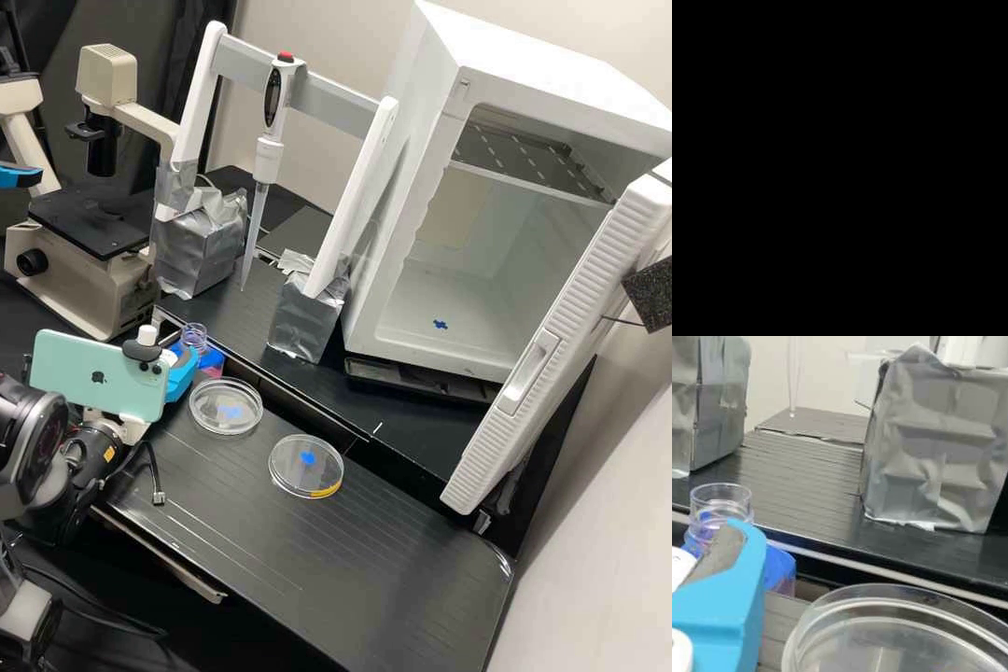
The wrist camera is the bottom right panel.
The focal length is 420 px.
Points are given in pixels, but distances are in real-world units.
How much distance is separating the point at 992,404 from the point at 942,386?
34mm

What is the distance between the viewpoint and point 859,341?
1045 millimetres

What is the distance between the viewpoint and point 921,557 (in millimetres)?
266

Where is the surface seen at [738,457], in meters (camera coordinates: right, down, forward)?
(-0.098, -0.045, 0.400)

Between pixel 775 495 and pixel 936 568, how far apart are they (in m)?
0.133

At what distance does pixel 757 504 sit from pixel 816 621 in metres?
0.147

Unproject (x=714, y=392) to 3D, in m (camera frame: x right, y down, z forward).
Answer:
(-0.103, -0.092, 0.338)

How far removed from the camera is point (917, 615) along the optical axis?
19.4 centimetres

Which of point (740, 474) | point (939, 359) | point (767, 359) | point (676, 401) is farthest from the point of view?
point (767, 359)

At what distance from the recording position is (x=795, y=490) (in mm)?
342

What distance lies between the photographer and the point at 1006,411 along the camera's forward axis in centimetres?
28.4

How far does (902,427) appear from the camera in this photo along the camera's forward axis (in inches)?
11.38

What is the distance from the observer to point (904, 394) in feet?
0.923

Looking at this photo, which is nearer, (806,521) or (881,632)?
(881,632)

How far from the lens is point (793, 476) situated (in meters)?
0.375

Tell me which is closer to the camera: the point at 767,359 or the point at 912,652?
the point at 912,652

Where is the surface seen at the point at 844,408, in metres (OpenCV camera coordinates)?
(0.011, -0.251, 1.106)

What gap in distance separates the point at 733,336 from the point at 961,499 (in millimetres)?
230

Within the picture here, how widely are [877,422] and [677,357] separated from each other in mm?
158

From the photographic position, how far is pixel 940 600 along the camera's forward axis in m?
0.195

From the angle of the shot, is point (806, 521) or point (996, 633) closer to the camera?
point (996, 633)

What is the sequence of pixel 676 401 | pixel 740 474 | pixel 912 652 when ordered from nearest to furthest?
pixel 912 652, pixel 676 401, pixel 740 474

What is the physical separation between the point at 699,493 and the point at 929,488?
0.517ft
